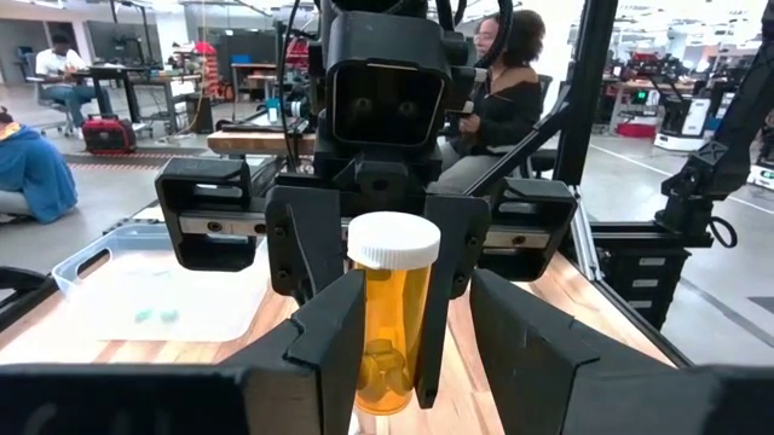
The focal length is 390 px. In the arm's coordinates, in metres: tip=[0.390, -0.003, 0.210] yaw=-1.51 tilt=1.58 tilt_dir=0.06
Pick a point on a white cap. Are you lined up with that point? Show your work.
White cap: pixel (393, 241)
Where the gripper would land if it went straight down: (425, 288)
Gap right in the picture ~ -0.009 m
Gap up in the picture ~ 0.005 m
Picture right, in the arm's axes = (cos(yaw), sin(yaw)) = (cos(-1.51), sin(-1.51)) = (0.061, -0.998)
Picture up, in the arm's axes = (-sin(yaw), cos(yaw)) = (0.998, 0.061)
Move = gap right * picture right + gap up * picture up = -0.009 * (0.061, -0.998) + 0.005 * (0.998, 0.061) = (0.004, 0.009) m
New position = tip + move = (0.390, -0.003) + (0.004, 0.009) = (0.394, 0.006) m
Distance to move = sqrt(0.004**2 + 0.009**2) = 0.010 m
Lined up (within 0.02 m)? 0.010 < 0.02, so yes
